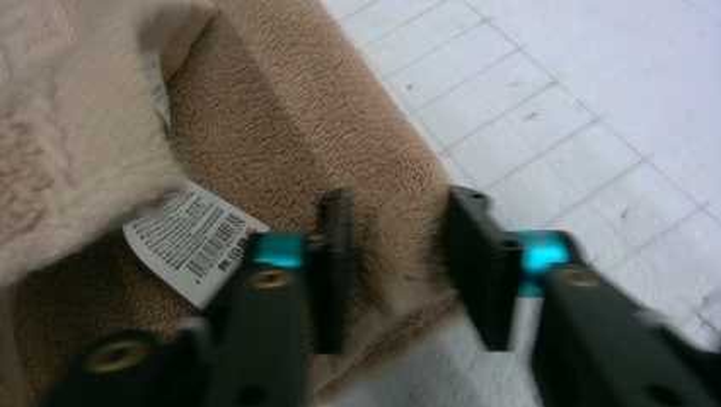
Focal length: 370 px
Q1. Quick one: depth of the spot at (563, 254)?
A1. 0.072 meters

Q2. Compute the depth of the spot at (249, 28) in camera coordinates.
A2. 0.141 meters

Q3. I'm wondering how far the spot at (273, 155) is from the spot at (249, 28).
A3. 0.058 meters

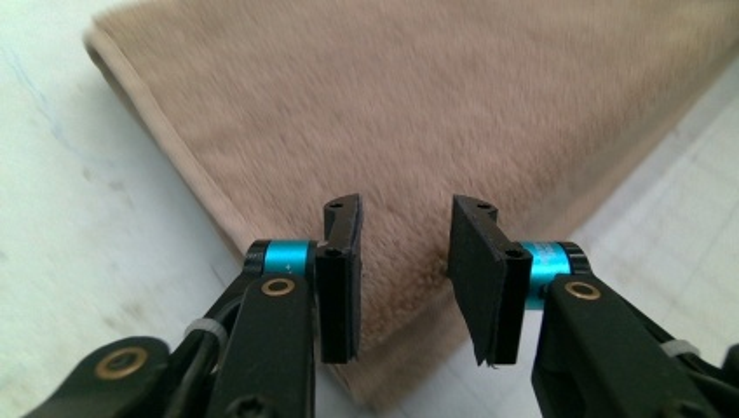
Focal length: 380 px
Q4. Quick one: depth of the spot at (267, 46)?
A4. 0.166 meters

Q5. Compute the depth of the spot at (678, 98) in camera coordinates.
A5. 0.186 meters

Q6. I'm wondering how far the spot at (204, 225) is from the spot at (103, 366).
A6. 0.090 meters

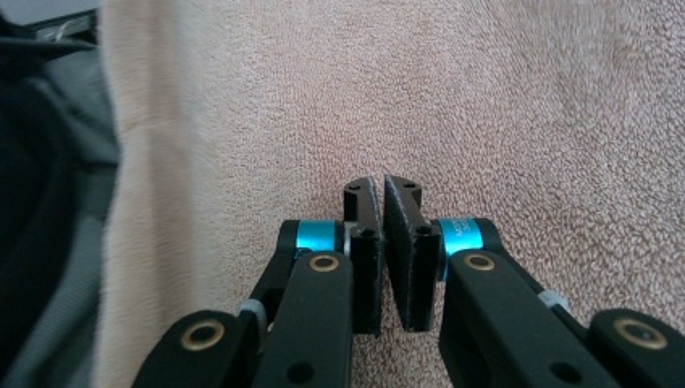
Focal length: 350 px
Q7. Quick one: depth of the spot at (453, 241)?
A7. 0.081 meters

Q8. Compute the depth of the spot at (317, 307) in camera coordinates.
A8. 0.060 meters

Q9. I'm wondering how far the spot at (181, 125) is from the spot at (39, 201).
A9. 0.112 meters

